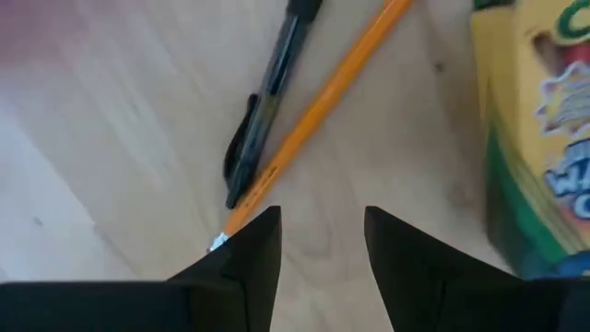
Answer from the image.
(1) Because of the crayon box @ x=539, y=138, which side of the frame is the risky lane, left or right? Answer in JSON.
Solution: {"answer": "right"}
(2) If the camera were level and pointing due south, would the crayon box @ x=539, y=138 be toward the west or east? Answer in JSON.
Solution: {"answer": "west"}
